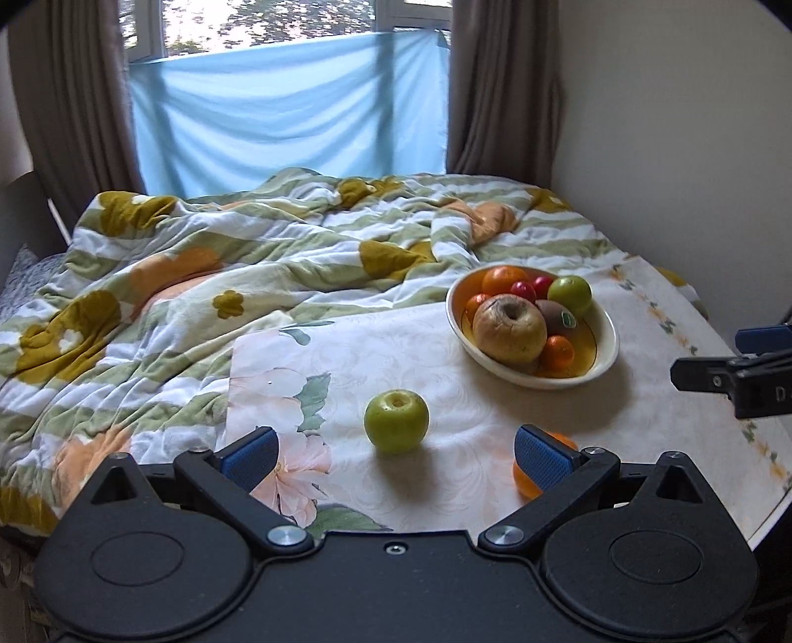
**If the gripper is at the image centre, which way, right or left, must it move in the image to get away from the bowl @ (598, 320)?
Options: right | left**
left

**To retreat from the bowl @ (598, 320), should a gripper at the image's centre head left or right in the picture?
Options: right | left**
left

